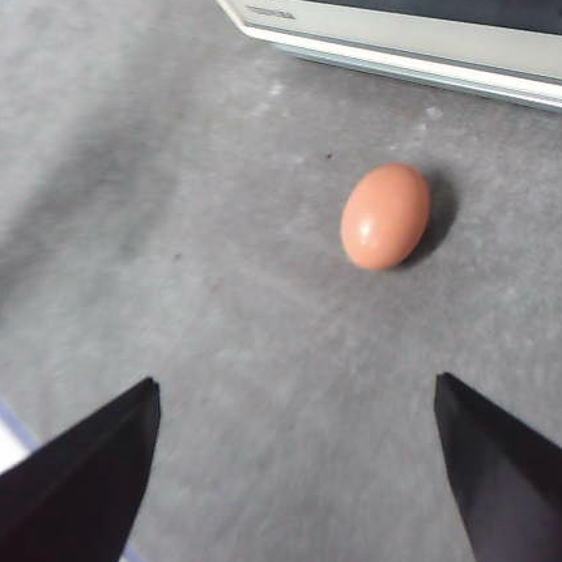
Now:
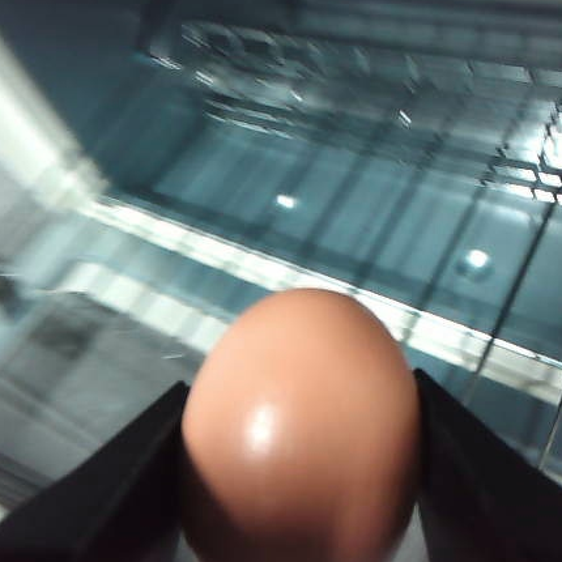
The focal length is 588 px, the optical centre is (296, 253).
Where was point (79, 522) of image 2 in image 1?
on the gripper
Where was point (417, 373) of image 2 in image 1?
on the gripper
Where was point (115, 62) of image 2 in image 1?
out of view
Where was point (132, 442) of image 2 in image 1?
on the gripper
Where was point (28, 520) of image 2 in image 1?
on the gripper
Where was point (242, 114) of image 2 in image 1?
out of view
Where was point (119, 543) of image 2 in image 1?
on the gripper
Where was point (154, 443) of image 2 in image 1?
on the gripper
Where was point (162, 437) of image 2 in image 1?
on the gripper
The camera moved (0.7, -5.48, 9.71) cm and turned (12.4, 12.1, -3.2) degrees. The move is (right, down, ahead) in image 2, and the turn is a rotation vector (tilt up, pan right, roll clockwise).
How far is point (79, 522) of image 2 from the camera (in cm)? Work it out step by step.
In image 1: it moves with the camera, so can't triangulate
Depth ≈ 7.2 cm
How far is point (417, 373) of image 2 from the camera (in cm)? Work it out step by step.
In image 1: it moves with the camera, so can't triangulate
Depth ≈ 11.5 cm
